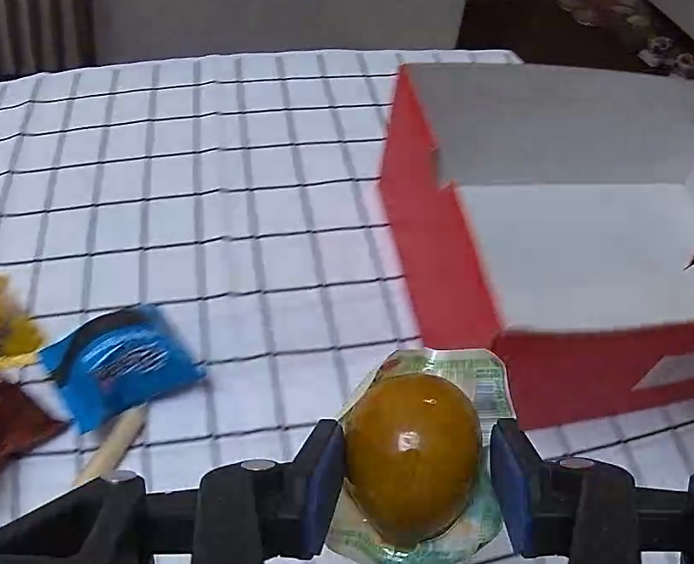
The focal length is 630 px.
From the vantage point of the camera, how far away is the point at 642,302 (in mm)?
407

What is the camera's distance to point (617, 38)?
2272mm

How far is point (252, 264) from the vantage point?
40.2 centimetres

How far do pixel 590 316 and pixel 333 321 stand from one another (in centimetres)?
16.7

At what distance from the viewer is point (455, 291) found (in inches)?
11.87

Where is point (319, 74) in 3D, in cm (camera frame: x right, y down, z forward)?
(-2.7, -18.5, 54.7)

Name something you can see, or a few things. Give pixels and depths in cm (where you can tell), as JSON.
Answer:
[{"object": "clear green-printed wrapper", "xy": [411, 465]}, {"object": "red box", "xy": [450, 227], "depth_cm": 30.4}, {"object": "blue packet", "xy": [119, 363], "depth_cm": 31.1}, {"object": "checked tablecloth", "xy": [170, 193], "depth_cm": 43.7}, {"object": "sausage stick", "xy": [114, 452], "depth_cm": 30.7}]

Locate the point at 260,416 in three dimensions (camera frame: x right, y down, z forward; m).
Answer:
(-0.047, 0.072, 0.335)

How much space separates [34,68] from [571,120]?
1.035 m

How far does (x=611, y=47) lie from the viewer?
2228 mm

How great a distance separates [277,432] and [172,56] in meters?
1.090

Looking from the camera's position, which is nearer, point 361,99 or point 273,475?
point 273,475

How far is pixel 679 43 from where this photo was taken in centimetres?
210.7

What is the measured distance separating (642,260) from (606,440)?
16.1cm

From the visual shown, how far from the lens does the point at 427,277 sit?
1.150 feet

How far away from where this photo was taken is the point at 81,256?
1.298 ft

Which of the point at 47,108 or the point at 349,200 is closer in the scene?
the point at 349,200

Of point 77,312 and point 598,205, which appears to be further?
point 598,205
